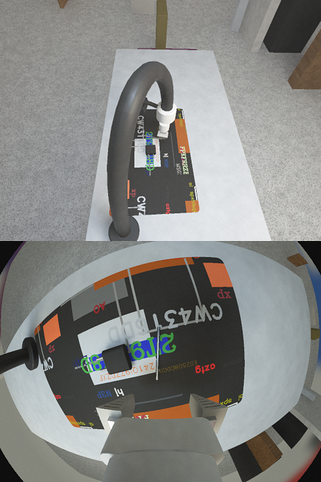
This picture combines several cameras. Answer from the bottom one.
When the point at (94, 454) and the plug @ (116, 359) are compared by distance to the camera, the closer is the plug @ (116, 359).
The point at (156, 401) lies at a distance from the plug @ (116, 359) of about 9.8 cm.
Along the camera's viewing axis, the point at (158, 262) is 12.7 cm out.
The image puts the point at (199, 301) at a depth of 14.4 cm.
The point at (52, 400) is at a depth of 20.0 cm.
